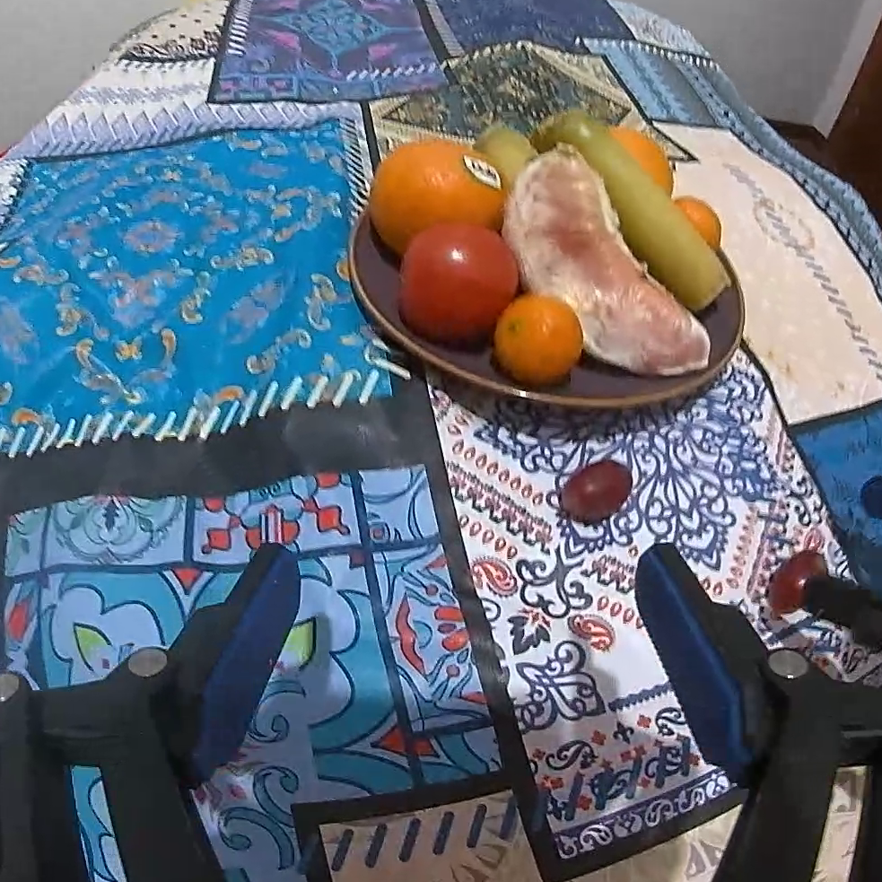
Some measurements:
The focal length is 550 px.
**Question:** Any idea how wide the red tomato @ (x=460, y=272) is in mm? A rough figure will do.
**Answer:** 45 millimetres

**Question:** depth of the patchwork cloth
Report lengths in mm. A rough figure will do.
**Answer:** 207 millimetres

